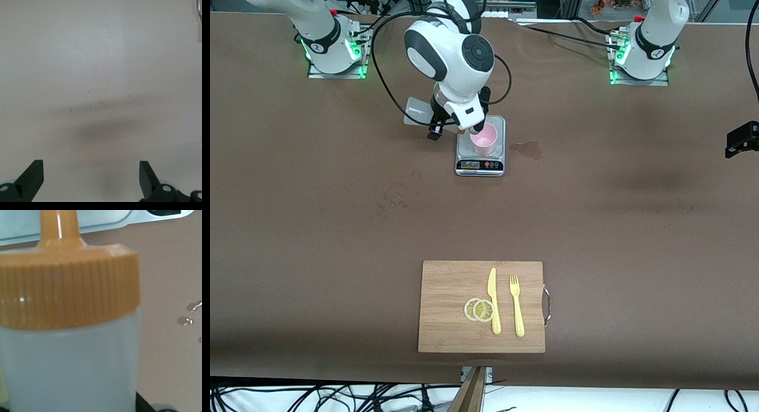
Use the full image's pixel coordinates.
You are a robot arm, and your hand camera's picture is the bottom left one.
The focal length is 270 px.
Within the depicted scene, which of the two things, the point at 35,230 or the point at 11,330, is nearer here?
the point at 11,330

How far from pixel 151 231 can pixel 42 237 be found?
0.589 feet

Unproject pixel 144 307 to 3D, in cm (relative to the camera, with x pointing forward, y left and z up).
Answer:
(30.9, -5.0, 0.4)

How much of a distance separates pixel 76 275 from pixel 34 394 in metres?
0.040

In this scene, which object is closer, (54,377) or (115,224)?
(54,377)

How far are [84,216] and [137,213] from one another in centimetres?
4.6

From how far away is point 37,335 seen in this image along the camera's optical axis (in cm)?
8.3

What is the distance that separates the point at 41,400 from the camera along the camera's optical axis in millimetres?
88

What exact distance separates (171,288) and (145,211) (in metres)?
0.097

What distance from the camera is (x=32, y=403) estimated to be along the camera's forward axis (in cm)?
9.0

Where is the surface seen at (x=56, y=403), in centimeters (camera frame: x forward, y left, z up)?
(8.8, 1.4, -2.9)

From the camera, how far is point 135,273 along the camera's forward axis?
275mm

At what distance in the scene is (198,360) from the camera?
349mm

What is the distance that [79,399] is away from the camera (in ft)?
0.288

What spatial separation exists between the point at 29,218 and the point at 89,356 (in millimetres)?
175

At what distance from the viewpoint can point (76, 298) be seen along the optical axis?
0.265ft

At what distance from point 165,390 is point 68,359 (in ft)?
1.085

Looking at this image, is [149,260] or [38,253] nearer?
[38,253]

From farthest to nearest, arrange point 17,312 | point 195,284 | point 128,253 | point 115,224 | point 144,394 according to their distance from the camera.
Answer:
point 144,394
point 195,284
point 128,253
point 115,224
point 17,312

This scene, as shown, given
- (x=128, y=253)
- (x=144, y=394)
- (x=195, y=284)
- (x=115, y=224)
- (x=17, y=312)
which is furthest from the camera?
(x=144, y=394)

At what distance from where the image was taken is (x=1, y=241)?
238 mm

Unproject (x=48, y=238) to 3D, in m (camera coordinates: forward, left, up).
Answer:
(0.096, 0.019, 0.026)

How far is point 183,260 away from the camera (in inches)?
10.73
